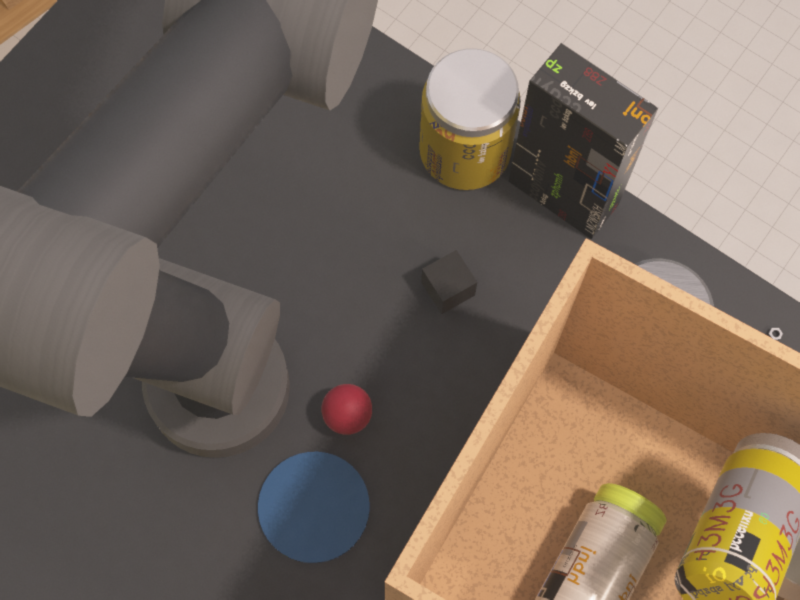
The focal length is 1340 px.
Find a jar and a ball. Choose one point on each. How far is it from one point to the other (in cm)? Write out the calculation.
Jar: pixel (469, 118), depth ≈ 103.1 cm
Ball: pixel (346, 409), depth ≈ 103.0 cm
Offset in the image plane ≈ 24.3 cm
Depth offset = 103.1 - 103.0 = 0.1 cm
Straight-line distance = √(offset in the image plane² + depth offset²) = √(24.3² + 0.1²) = 24.3 cm
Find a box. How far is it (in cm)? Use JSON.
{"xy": [578, 140], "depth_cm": 99.2}
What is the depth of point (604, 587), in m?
0.965
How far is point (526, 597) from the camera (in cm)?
102.0
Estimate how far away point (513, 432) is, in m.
1.062
